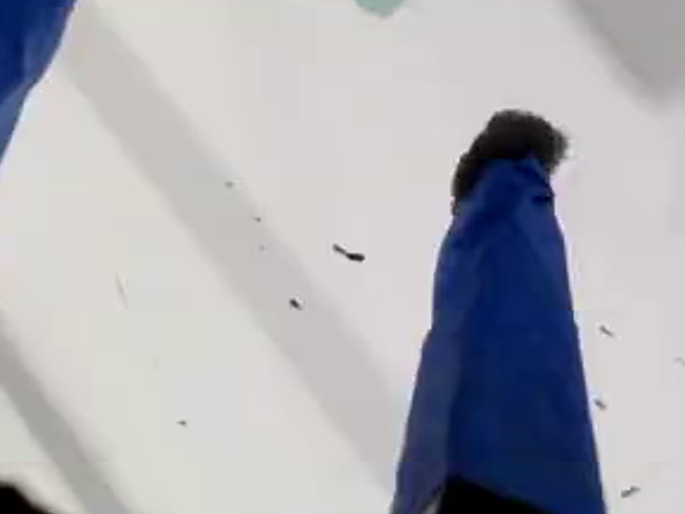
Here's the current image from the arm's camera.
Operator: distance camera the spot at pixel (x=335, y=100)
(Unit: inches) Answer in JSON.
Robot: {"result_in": 11.3}
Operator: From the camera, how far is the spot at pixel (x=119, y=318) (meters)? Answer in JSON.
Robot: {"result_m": 0.391}
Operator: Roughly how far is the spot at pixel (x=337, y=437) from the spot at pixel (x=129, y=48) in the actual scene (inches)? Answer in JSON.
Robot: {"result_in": 4.9}
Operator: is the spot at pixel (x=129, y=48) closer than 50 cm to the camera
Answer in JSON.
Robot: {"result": true}
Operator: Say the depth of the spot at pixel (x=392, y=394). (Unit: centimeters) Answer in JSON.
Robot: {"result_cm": 31.0}
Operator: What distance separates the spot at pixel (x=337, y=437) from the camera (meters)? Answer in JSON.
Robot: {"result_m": 0.333}
